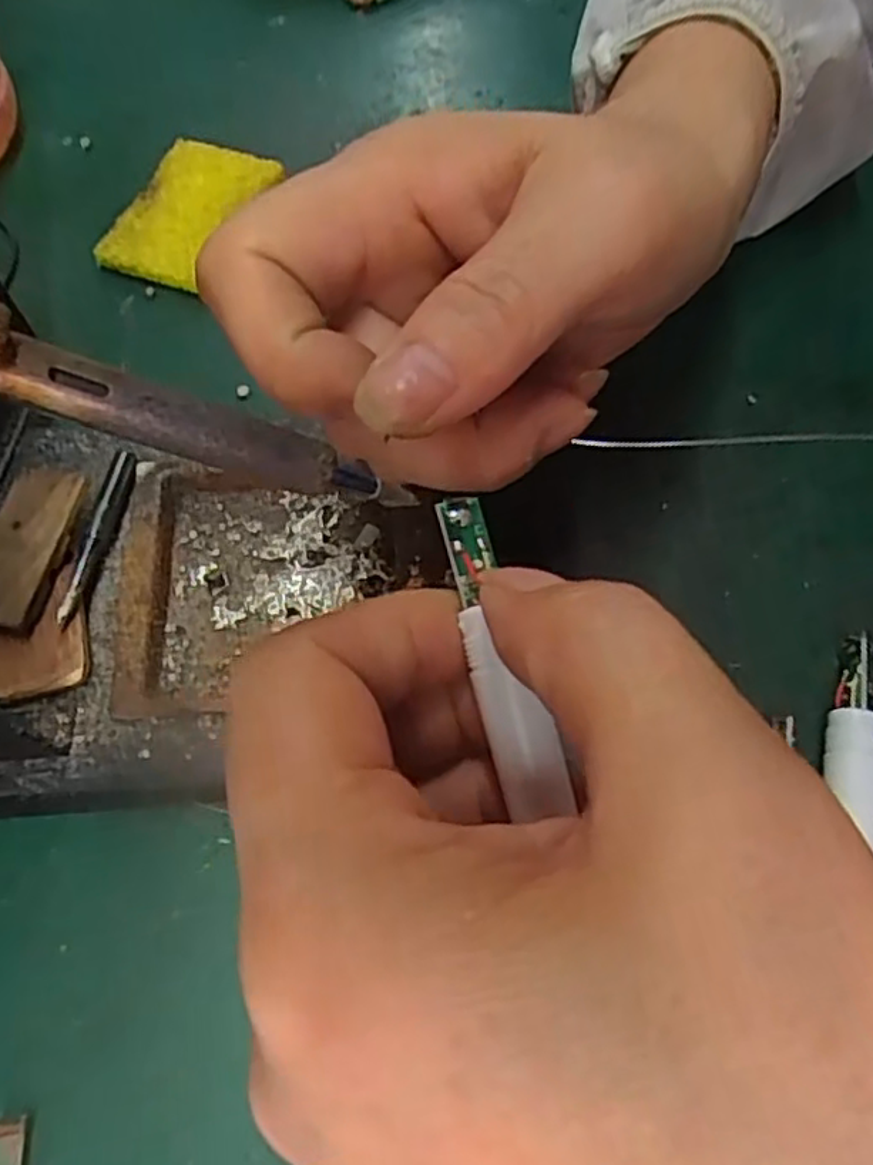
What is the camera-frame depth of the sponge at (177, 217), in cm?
27.3
